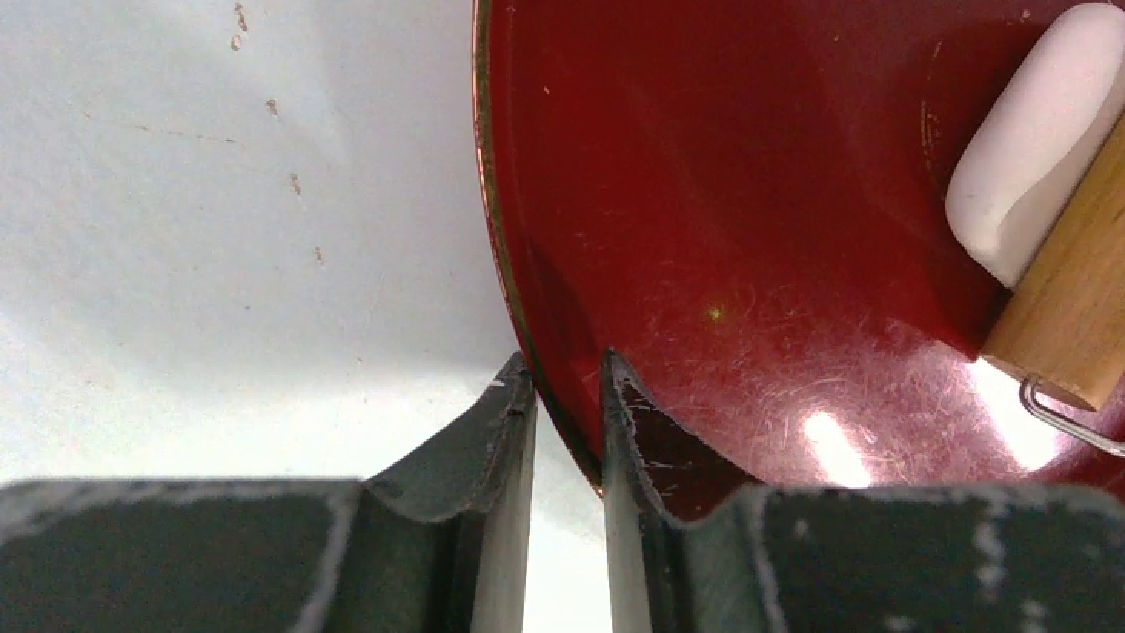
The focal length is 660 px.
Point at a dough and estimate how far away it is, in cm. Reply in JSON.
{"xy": [1039, 146], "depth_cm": 16.0}
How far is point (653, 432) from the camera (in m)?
0.096
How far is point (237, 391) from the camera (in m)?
0.136
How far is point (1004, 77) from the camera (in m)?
0.168
